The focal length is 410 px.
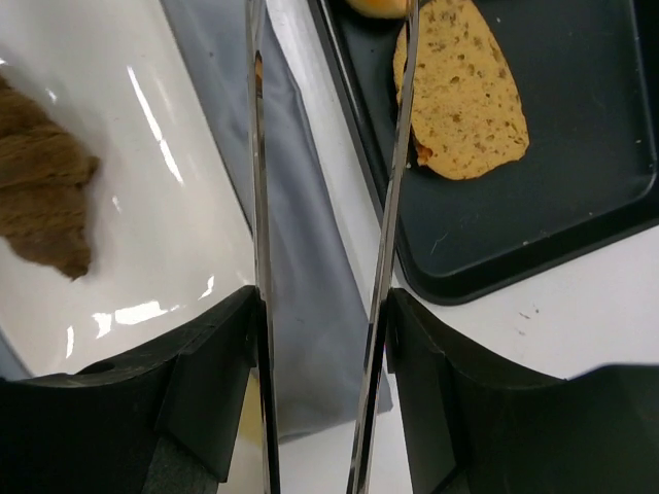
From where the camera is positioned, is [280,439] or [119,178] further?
[280,439]

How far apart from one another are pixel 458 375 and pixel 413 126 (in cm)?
20.9

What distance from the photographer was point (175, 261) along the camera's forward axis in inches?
9.73

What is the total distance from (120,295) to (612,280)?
0.369 metres

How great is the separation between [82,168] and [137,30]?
8.1 centimetres

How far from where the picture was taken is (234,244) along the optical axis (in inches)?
9.60

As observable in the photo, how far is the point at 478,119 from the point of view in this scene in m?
0.259

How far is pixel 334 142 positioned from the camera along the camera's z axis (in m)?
0.270

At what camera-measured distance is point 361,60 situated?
0.263 meters

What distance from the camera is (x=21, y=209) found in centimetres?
20.0

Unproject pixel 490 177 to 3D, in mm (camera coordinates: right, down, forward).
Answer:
(111, -49, 294)

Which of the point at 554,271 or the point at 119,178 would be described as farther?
the point at 554,271

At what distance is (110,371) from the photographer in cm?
7.4

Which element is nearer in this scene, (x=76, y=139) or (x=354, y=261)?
(x=76, y=139)

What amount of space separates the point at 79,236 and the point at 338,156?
16.3 cm

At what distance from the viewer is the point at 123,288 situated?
24.8 centimetres

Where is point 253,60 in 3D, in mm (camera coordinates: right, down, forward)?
(-51, -110, 240)
